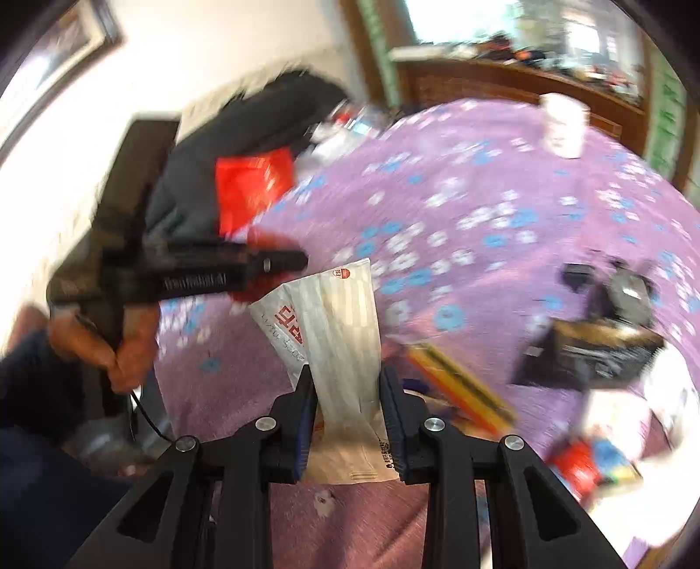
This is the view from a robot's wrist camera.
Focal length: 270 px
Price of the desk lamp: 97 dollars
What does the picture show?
A black gripper holds a pale packet over a table with a purple floral cloth and scattered items, while a person's hand holds another black device at the left.
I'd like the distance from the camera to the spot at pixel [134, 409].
0.663 m.
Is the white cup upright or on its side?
The white cup is standing upright.
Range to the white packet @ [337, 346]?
0.111 m.
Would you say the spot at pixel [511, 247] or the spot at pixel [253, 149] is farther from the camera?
The spot at pixel [253, 149].
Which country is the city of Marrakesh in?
Morocco
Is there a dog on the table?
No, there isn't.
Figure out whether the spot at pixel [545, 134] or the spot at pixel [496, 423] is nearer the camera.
The spot at pixel [496, 423].
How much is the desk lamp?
The desk lamp costs 97 dollars.
